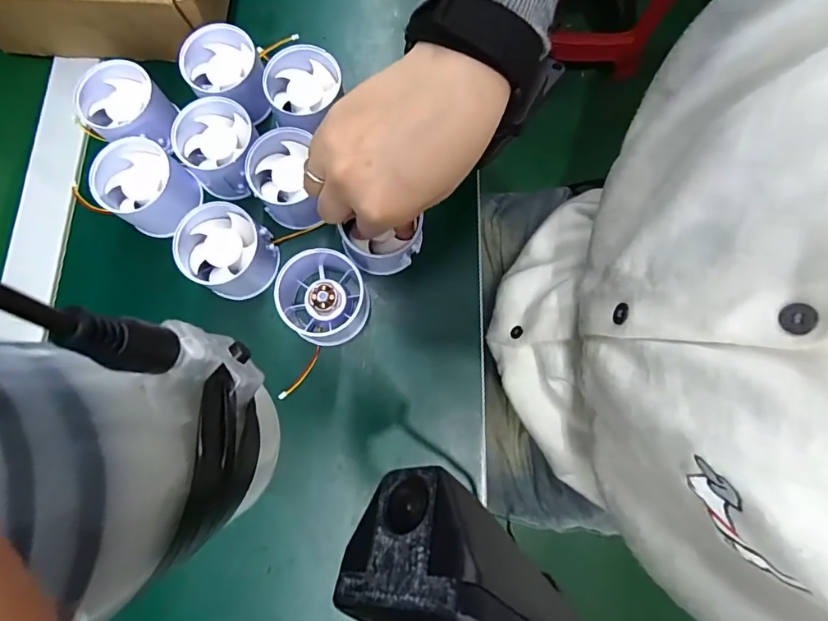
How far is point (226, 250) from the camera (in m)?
0.28
